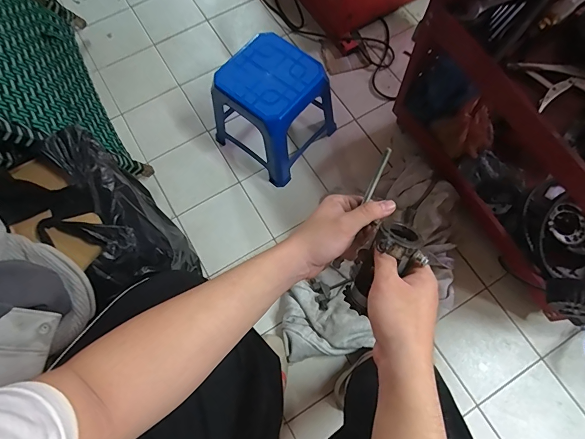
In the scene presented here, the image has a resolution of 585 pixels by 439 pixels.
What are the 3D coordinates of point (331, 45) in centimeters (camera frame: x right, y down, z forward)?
(13.3, -58.7, 125.0)

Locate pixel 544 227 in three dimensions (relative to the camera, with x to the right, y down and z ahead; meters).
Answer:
(0.593, 0.018, 0.864)

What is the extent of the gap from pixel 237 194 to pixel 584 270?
0.90 metres

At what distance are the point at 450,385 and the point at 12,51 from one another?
1.31 m

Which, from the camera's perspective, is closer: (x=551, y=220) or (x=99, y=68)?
(x=551, y=220)

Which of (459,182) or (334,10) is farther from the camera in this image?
(334,10)

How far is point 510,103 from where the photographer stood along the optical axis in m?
0.72

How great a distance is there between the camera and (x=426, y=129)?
1.00 metres

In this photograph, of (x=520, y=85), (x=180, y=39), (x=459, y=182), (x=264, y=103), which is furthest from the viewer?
(x=180, y=39)

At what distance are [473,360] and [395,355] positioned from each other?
0.70m

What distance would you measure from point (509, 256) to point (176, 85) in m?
1.09

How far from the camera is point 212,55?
125.7 cm

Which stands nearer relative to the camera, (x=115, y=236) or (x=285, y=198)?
(x=115, y=236)

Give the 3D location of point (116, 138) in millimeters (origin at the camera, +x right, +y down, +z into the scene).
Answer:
(-487, -224, 1036)

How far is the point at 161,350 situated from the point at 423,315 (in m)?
0.25

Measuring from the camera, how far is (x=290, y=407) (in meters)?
0.88

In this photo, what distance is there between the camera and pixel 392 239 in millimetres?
381

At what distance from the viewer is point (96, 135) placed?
96.3cm

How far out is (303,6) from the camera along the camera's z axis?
1262 millimetres

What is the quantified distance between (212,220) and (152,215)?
0.651ft

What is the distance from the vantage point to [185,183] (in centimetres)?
109.1

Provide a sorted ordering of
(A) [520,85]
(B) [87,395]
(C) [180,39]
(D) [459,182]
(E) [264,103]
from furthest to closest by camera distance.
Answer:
(C) [180,39] > (D) [459,182] > (E) [264,103] > (A) [520,85] > (B) [87,395]

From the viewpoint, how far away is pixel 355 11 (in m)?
1.17
